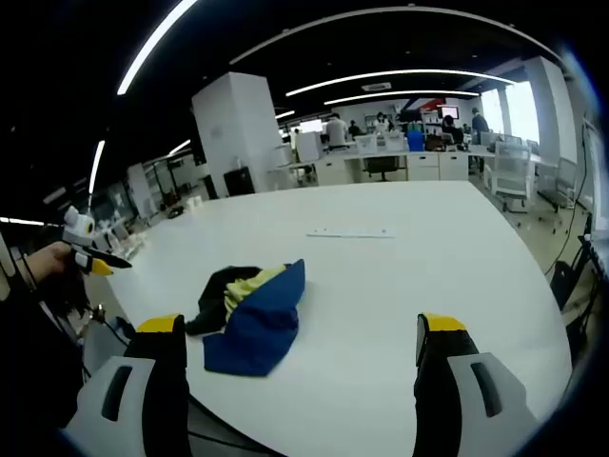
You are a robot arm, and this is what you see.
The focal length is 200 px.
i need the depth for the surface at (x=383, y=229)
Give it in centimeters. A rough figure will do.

approx. 59 cm

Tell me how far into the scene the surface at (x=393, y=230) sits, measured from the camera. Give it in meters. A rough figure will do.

approx. 0.57 m

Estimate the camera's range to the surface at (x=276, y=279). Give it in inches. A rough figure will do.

approx. 15 in

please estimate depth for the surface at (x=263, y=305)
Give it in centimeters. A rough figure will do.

approx. 33 cm

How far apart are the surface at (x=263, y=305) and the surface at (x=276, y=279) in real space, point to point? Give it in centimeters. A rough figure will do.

approx. 7 cm

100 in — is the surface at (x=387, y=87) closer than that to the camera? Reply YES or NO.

NO

